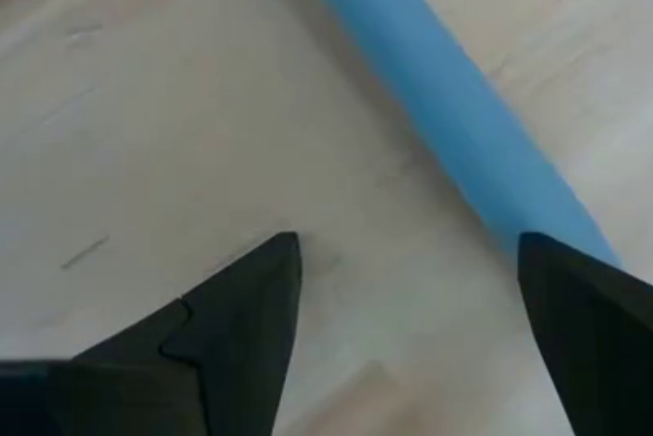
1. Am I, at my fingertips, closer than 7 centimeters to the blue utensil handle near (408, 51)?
yes
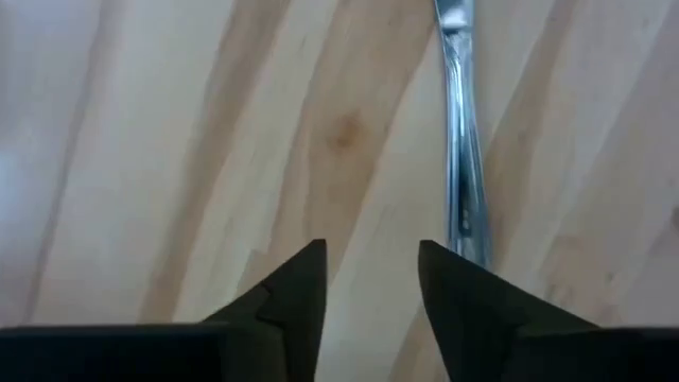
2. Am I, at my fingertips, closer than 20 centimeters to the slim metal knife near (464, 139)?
yes
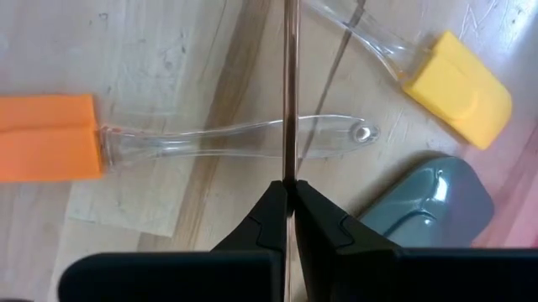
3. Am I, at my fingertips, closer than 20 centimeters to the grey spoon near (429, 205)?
yes
